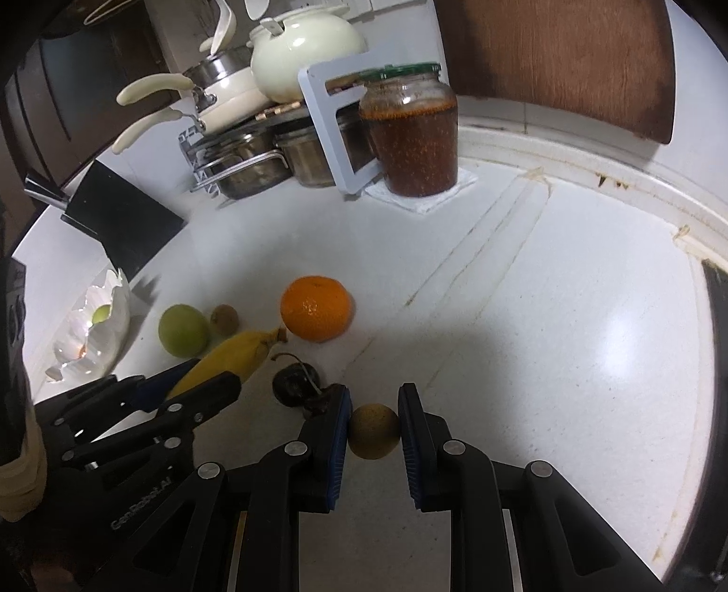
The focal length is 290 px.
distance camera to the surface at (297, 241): 0.31 m
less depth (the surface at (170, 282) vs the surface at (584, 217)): The surface at (584, 217)
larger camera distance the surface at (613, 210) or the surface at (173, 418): The surface at (613, 210)
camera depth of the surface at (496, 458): 0.12 m
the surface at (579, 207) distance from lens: 0.24 m
